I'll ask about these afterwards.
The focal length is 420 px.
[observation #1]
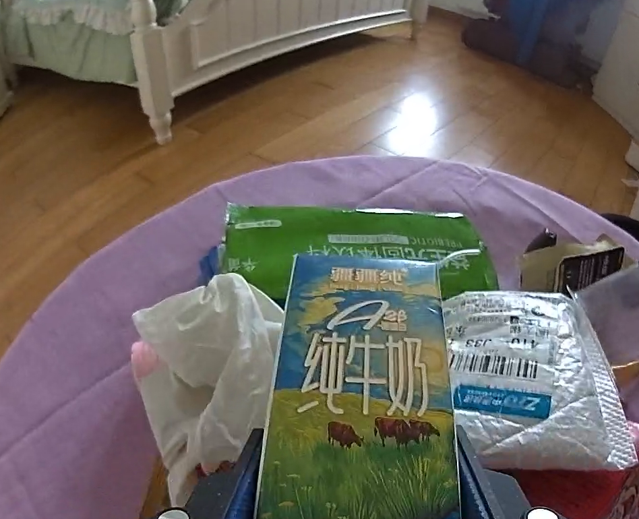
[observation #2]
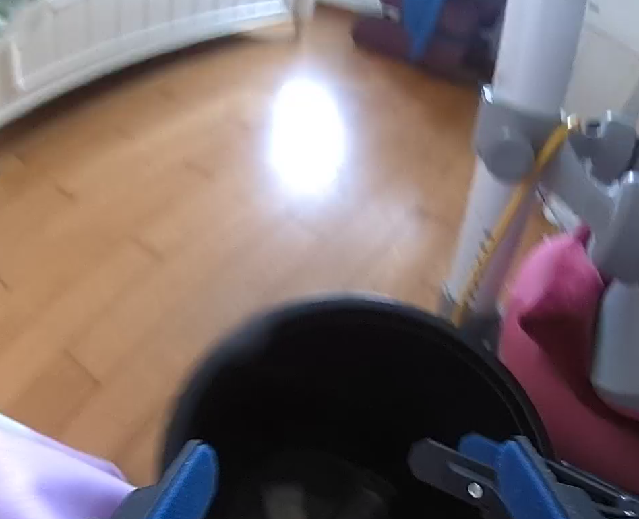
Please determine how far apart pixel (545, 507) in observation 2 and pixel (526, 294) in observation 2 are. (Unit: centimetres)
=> around 42.3 cm
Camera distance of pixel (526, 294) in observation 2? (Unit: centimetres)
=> around 44.8 cm
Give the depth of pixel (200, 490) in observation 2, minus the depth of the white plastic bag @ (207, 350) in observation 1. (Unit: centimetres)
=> -5.0 cm
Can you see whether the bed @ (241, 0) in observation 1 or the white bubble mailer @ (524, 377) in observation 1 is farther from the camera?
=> the bed
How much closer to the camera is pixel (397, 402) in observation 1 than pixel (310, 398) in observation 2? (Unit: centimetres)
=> 28.6 cm
